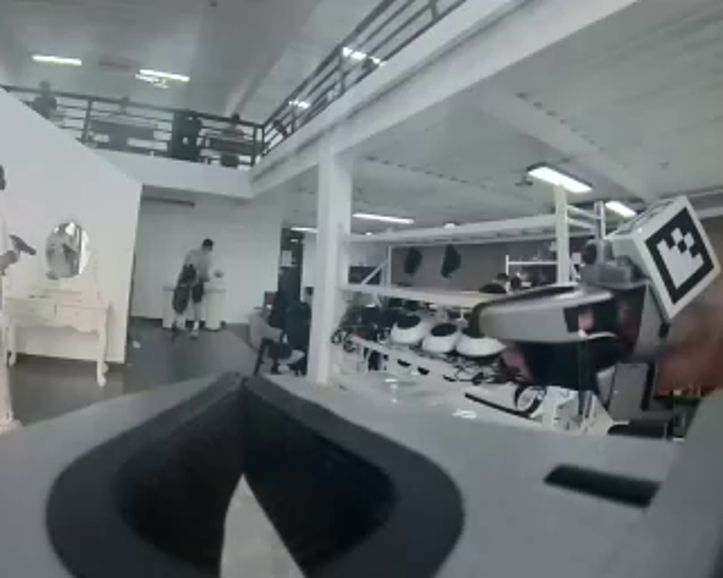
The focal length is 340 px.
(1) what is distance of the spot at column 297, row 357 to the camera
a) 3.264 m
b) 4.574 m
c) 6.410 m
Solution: a) 3.264 m
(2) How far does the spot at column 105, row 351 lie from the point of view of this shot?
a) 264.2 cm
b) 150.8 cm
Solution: a) 264.2 cm
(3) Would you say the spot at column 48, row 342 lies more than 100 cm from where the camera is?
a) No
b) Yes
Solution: b) Yes
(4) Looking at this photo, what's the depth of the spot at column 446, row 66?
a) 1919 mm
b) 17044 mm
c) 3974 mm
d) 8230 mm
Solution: a) 1919 mm
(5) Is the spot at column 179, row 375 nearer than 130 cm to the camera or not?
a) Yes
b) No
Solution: b) No
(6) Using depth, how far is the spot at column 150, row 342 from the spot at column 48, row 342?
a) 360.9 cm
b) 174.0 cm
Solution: b) 174.0 cm
